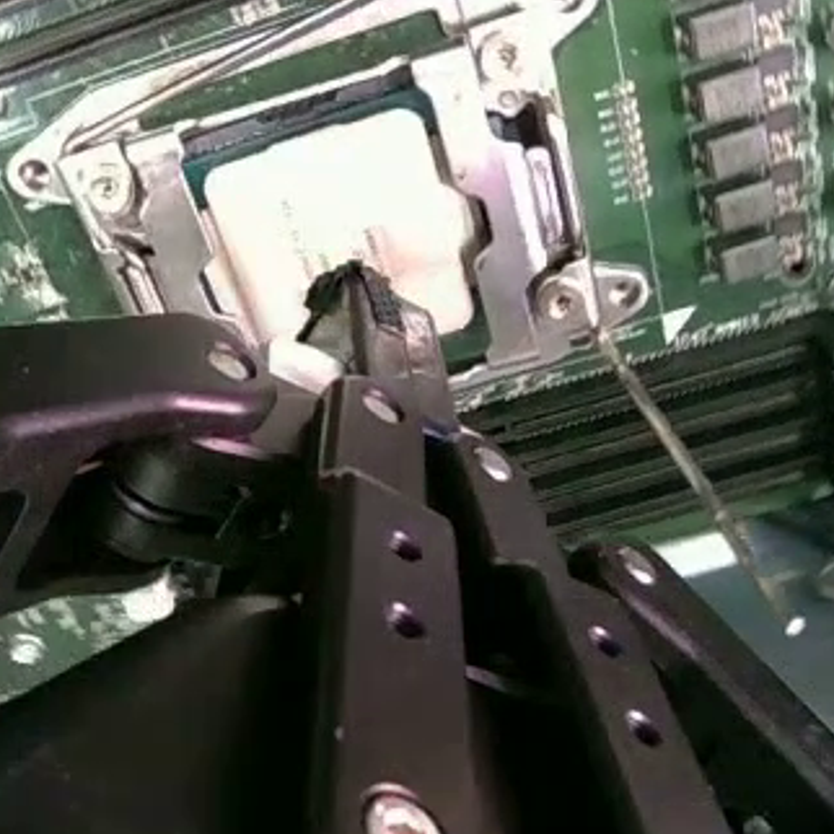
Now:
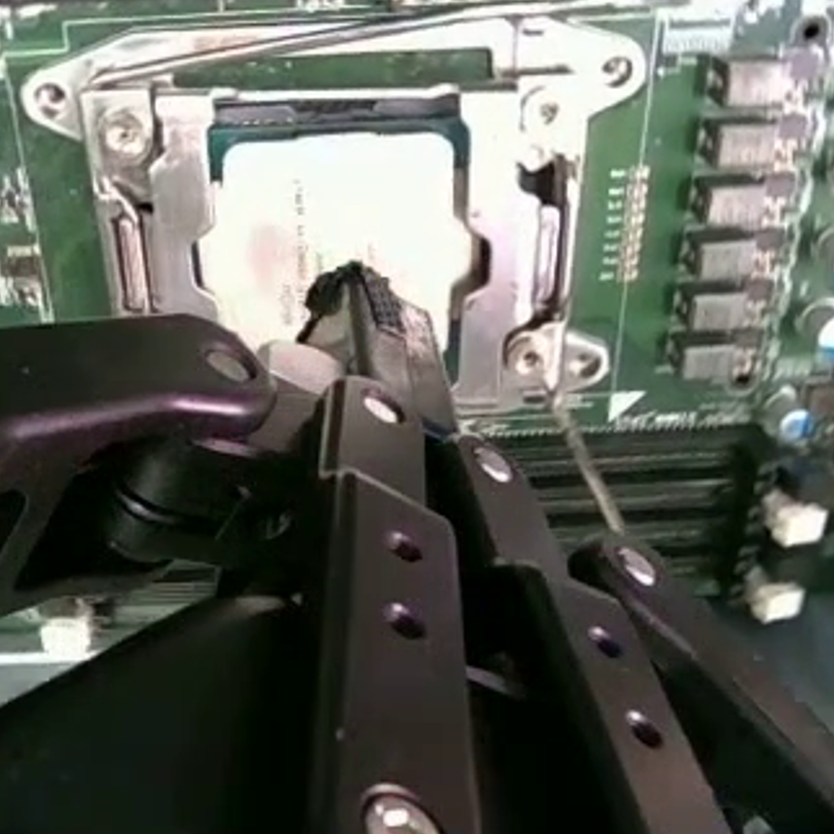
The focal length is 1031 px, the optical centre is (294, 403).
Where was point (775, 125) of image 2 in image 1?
[750, 2]
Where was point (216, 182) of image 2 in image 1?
[204, 211]
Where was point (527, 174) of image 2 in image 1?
[506, 121]
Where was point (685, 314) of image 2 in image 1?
[712, 218]
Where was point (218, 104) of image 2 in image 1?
[185, 137]
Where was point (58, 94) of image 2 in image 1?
[40, 167]
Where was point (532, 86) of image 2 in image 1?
[485, 34]
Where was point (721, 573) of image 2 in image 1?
[829, 470]
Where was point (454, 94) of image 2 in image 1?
[405, 65]
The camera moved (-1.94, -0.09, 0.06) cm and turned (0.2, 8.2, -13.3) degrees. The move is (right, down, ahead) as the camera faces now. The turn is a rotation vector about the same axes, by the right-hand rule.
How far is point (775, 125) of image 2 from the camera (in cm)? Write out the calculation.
In image 1: (750, 2)
Lens distortion: small
With the camera's turn undone = (750, 2) rotated by (-0.2, -8.2, 13.3) degrees = (657, 121)
Disparity in x = 657 - 775 = -118 px
Pixels from centre = 657 - 294 = 363 px
Depth = (focal length · move right - pixels from centre · move ahead) / disparity = (1031 · (-1.94) - 363 · 0.06) / (-118) = (-2000.14 - 21.78) / (-118) = -2021.92 / (-118) = 17.1 cm
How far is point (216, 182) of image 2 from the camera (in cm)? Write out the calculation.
In image 1: (204, 211)
Lens distortion: small
With the camera's turn undone = (204, 211) rotated by (-0.2, -8.2, 13.3) degrees = (102, 178)
Disparity in x = 102 - 216 = -114 px
Pixels from centre = 102 - 294 = -192 px
Depth = (focal length · move right - pixels from centre · move ahead) / disparity = (1031 · (-1.94) - (-192) · 0.06) / (-114) = (-2000.14 - (-11.52)) / (-114) = -1988.62 / (-114) = 17.4 cm
